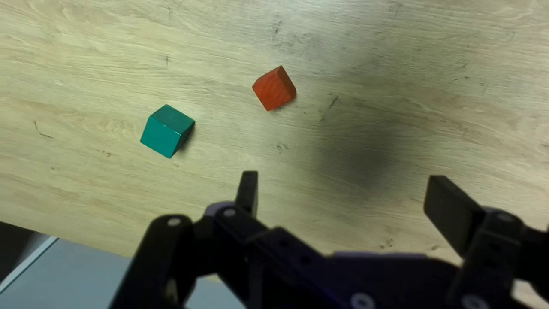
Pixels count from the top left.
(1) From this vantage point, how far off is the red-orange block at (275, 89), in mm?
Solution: 396
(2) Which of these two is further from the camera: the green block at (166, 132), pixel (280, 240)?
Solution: green block at (166, 132)
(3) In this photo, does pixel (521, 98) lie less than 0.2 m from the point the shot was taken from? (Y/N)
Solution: N
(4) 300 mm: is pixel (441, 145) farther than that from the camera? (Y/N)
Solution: Y
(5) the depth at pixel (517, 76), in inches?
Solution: 14.8
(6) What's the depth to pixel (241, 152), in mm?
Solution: 495
